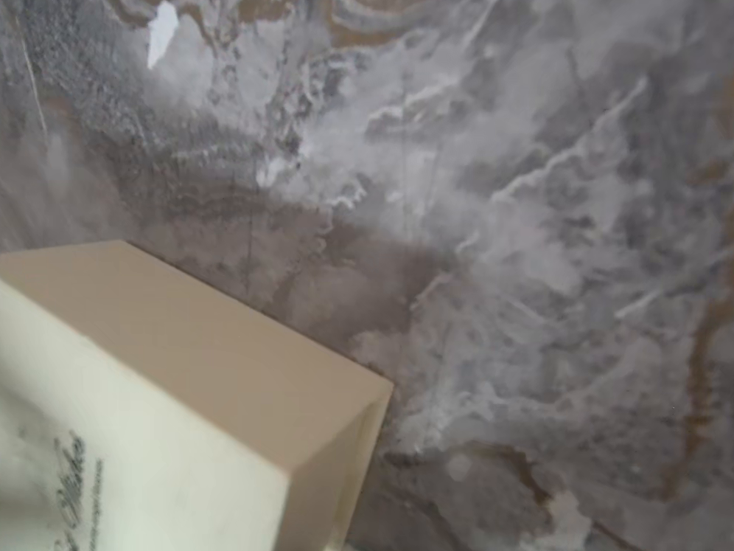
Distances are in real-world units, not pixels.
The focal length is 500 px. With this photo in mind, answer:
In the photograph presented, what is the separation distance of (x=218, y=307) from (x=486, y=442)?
0.06 meters

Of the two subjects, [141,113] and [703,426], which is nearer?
[703,426]

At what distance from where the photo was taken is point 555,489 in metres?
0.08

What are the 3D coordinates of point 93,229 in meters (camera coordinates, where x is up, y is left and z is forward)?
(0.011, 0.073, 0.128)

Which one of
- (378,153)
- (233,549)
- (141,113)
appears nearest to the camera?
(233,549)

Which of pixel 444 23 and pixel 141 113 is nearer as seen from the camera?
pixel 444 23

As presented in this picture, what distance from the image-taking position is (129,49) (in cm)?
11.2

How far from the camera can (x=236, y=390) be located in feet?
0.25

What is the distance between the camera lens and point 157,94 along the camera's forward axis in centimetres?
11.0

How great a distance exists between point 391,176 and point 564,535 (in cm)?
6.4

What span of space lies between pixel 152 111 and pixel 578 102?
0.09 m

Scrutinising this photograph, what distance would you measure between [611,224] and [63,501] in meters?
0.10

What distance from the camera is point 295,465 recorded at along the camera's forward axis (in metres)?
0.07

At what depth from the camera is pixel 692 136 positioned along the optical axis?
0.07m

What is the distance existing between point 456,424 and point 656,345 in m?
0.03

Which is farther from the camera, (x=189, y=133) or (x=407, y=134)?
(x=189, y=133)

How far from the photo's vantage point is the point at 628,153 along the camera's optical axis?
0.07 metres

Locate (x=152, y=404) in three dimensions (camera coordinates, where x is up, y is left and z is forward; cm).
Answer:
(-1.9, 3.3, 7.2)

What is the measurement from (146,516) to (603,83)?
0.300 feet

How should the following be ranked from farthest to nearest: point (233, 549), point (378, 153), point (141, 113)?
point (141, 113)
point (378, 153)
point (233, 549)

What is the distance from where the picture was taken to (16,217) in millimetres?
144

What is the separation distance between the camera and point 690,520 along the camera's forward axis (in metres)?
0.07

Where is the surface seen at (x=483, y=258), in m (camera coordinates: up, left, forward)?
(0.002, -0.018, 0.082)
